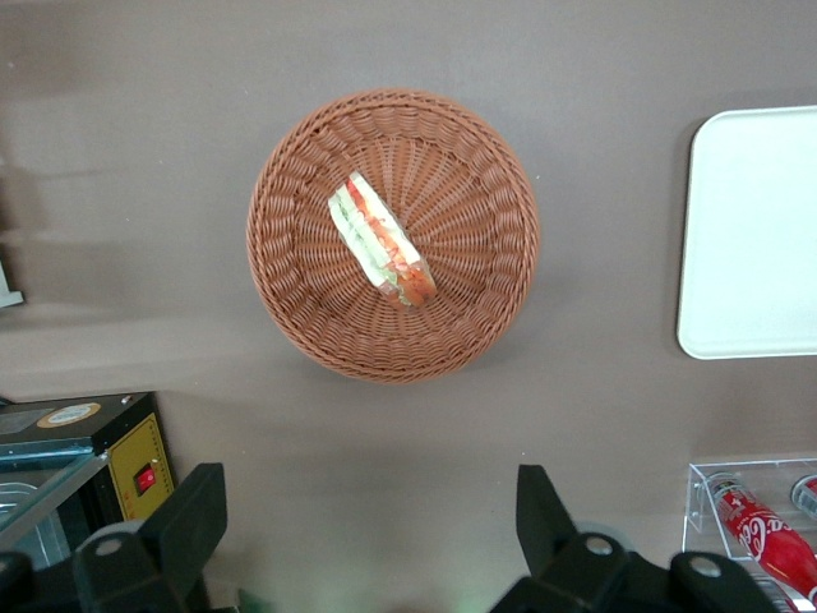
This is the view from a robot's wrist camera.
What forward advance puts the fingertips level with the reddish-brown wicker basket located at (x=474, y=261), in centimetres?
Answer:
approximately 39cm
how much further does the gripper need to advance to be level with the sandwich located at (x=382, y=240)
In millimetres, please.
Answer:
approximately 300mm
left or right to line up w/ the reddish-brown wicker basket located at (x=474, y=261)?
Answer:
right
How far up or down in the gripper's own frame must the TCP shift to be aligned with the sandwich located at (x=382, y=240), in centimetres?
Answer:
up 7cm
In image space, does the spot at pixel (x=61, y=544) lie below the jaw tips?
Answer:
yes
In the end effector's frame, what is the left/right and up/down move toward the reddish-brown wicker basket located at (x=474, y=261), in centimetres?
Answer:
right 8cm, up 5cm
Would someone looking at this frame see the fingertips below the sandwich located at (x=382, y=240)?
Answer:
yes
